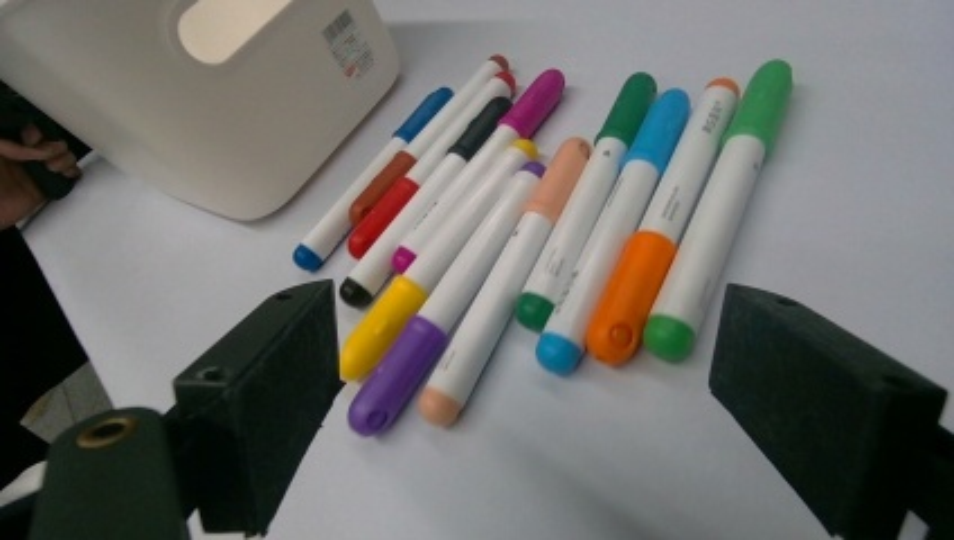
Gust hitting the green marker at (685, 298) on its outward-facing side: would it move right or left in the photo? left
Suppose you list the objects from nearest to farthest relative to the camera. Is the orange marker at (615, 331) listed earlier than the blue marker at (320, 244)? yes
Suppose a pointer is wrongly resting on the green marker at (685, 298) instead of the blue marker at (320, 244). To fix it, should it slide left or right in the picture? left
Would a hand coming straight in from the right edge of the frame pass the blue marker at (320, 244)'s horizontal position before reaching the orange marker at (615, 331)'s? no
